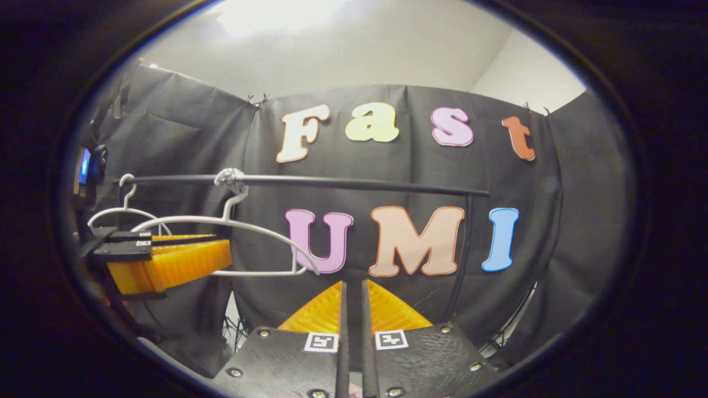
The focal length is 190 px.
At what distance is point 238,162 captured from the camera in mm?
841

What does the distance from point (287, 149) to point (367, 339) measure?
2.964 feet

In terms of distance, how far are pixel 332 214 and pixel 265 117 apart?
85.1 cm

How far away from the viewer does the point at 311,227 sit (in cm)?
71.1

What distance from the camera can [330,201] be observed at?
2.325 feet

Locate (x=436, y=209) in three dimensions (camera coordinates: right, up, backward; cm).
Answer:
(30.2, -4.2, -62.4)

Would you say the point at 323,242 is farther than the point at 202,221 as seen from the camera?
Yes

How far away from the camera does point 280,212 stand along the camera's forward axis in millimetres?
753

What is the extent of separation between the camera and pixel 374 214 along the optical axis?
2.145ft

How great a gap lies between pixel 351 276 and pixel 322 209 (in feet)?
1.047

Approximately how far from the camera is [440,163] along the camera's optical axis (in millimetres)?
660

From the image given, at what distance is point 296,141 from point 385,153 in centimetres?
43.8

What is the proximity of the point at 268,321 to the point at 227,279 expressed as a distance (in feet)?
1.050

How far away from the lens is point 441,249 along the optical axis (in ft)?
1.997

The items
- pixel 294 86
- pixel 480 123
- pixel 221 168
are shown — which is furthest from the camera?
pixel 294 86

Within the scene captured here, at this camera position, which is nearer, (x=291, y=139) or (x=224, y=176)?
(x=224, y=176)

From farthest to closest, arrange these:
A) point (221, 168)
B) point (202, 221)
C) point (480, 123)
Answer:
point (221, 168) > point (480, 123) > point (202, 221)

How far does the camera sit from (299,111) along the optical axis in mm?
896

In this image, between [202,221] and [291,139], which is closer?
[202,221]

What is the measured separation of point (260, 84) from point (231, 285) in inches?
56.97

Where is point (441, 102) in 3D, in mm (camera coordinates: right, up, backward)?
(435, 550, -724)

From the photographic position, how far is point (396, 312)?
0.280 feet

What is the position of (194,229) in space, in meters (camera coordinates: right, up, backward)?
(-0.674, -0.140, -0.549)
